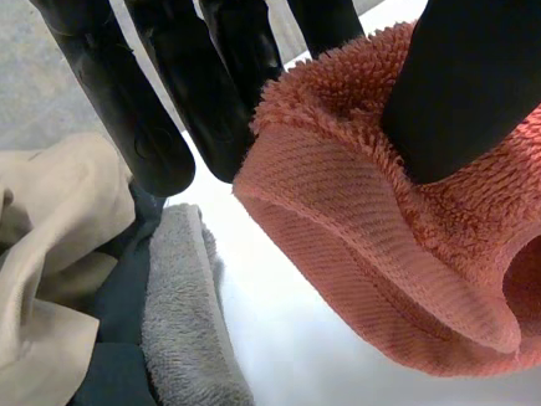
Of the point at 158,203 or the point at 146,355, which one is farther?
the point at 158,203

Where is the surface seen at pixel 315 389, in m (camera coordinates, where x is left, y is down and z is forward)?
(-0.023, 0.093, 0.246)

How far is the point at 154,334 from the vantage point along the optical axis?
263 millimetres

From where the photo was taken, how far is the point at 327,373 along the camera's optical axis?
24.9 centimetres

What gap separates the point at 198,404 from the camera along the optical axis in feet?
0.809

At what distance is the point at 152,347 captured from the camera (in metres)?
0.258

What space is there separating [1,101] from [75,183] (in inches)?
16.85

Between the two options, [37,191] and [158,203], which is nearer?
[37,191]

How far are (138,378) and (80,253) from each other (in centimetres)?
7.5

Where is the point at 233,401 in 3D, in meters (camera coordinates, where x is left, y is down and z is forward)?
(0.018, 0.100, 0.249)

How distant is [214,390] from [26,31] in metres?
0.520

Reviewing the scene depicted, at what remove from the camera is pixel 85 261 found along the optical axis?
291 mm

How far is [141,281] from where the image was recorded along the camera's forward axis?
28.5 cm

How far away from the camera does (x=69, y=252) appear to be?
10.18 inches

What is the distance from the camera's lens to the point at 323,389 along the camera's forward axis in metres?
0.244

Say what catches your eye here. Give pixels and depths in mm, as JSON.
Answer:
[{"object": "grey towel", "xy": [188, 355], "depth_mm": 264}]

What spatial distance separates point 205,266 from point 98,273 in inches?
2.51
